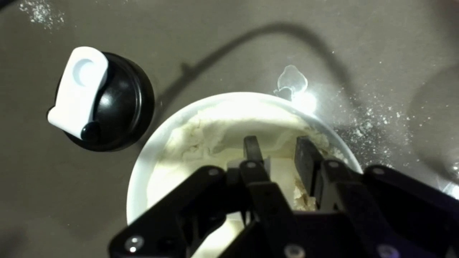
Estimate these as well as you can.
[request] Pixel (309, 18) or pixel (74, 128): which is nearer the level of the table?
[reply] pixel (309, 18)
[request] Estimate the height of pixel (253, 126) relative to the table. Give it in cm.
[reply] 5.8cm
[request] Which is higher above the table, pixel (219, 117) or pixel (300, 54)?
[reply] pixel (219, 117)
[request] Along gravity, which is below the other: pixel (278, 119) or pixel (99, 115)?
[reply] pixel (99, 115)
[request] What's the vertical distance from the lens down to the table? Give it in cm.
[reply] 23.9cm
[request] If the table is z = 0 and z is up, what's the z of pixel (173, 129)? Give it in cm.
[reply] 6.5cm
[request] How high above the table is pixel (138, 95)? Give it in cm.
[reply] 1.9cm
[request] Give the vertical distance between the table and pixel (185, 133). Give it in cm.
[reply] 6.0cm
